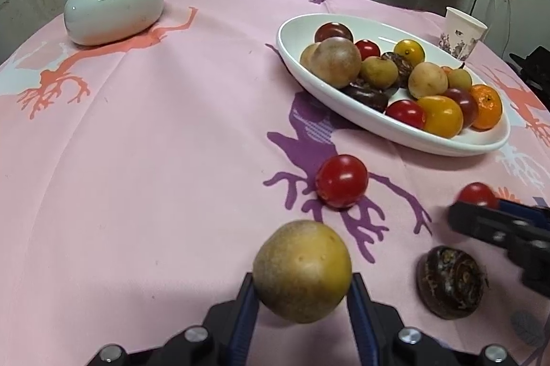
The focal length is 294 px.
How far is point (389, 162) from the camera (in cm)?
20.6
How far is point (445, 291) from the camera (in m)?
0.137
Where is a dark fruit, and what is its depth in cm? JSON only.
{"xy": [450, 283], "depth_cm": 13.8}
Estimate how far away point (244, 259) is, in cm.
14.4
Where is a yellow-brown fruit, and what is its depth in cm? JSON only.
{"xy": [302, 272], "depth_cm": 10.1}
